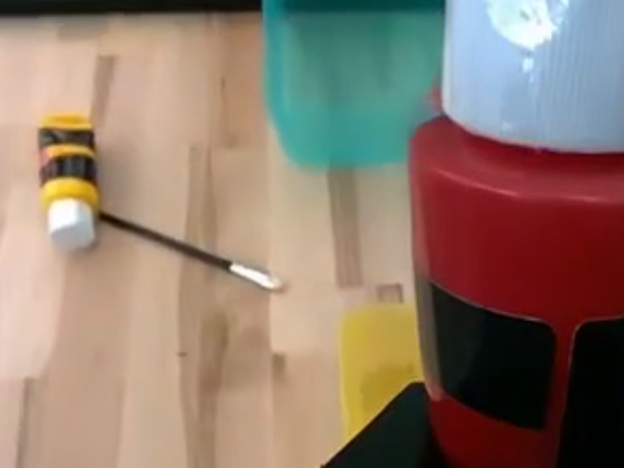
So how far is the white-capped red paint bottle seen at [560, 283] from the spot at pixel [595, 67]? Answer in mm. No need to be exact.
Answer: 20 mm
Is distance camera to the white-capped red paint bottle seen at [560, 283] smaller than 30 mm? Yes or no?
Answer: No
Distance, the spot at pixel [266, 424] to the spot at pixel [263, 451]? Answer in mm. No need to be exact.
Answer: 17 mm
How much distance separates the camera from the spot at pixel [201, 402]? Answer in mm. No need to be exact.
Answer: 436 mm
